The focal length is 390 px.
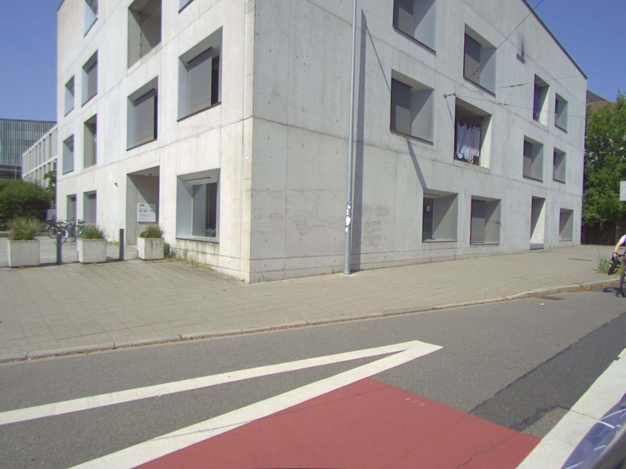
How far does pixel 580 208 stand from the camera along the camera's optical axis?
2877cm

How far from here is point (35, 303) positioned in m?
6.39

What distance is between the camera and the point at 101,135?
720 inches

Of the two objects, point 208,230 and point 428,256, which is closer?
point 208,230

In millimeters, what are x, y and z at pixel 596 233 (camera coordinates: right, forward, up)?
(23667, 33367, 88)

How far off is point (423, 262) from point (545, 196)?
13675 millimetres

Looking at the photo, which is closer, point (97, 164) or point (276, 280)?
point (276, 280)

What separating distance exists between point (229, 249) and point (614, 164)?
32201 mm

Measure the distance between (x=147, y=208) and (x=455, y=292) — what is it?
12.8 m

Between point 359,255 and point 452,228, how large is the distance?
20.1ft

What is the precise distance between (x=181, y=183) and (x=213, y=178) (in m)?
1.74

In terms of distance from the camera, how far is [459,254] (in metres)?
16.4

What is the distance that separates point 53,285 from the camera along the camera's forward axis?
7.69 m

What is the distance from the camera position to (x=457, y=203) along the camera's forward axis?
16198 mm

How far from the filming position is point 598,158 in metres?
33.3

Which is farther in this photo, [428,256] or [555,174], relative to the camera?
[555,174]

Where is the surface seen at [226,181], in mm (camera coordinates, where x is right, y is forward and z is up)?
(-2231, 9941, 1325)

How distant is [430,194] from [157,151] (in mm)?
10327

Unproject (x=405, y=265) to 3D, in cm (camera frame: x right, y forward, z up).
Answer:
(317, 1349, -102)

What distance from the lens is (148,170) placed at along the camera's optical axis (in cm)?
1459

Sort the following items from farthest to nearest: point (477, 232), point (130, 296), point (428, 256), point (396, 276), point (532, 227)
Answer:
point (532, 227)
point (477, 232)
point (428, 256)
point (396, 276)
point (130, 296)

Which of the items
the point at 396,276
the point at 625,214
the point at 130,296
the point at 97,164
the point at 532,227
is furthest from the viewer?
the point at 625,214

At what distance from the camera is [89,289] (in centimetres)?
758
